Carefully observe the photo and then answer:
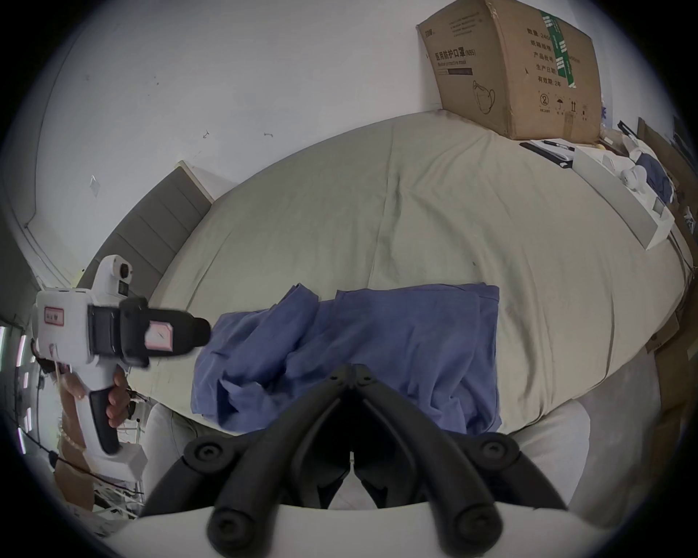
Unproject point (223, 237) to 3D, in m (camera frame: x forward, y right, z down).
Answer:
(0.592, -0.414, -0.140)

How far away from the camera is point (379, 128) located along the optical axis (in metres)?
0.740

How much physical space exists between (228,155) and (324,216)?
1038 millimetres

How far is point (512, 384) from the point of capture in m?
0.140

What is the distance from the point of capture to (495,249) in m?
0.228

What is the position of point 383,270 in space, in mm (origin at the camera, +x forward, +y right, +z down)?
(272, 46, -12)

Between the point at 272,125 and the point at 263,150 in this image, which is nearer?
the point at 272,125

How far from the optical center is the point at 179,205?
0.868 meters

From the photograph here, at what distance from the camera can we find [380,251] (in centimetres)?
29.4

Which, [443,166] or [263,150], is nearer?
[443,166]

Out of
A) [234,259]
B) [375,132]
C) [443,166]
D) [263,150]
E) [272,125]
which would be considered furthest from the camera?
[263,150]

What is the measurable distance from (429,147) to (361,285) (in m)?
0.457

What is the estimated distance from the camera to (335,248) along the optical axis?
335mm

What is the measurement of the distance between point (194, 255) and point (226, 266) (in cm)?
32.2

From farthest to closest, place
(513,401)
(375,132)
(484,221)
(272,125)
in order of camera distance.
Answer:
(272,125)
(375,132)
(484,221)
(513,401)

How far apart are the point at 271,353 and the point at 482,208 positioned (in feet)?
1.212

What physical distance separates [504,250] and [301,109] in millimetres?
1096

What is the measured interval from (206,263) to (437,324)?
62.1cm

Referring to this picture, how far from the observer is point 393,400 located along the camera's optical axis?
0.222ft

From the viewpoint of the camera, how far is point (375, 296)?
0.239 m

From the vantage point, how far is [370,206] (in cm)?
37.2

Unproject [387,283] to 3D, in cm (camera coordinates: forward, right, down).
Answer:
(25.7, 4.9, 0.6)

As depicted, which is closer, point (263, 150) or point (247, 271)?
point (247, 271)
